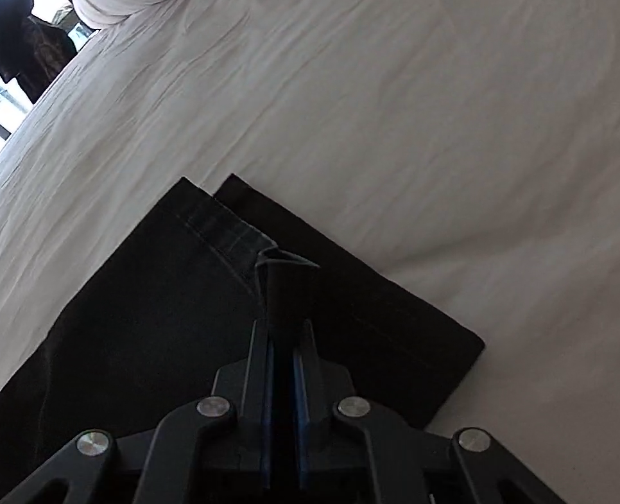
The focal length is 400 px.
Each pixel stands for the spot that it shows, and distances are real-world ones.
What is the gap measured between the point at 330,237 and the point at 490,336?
99 millimetres

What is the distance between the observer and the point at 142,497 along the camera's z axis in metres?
0.052

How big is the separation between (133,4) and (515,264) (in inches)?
44.07

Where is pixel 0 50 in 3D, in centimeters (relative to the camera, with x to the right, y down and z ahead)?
(-160.4, -103.9, 136.3)

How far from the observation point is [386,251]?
192mm

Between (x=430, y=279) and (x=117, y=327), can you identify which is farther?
(x=117, y=327)

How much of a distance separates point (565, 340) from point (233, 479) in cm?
13.5

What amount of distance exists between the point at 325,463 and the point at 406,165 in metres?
0.176

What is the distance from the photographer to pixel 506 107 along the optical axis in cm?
19.5

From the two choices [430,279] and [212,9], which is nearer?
[430,279]

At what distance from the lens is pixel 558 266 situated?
0.482 ft

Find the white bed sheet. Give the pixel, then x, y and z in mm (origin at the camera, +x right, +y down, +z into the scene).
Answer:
(439, 71), at (89, -119, 233)

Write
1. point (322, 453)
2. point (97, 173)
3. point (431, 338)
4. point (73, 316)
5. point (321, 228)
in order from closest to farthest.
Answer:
point (322, 453) → point (431, 338) → point (321, 228) → point (73, 316) → point (97, 173)

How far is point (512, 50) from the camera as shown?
0.691 ft

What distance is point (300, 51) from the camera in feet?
1.075

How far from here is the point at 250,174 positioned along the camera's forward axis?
0.886 ft

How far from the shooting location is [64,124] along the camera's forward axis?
65.1cm

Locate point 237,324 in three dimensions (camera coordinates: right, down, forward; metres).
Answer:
(-0.039, 0.039, 0.207)

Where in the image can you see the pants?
[163,329]
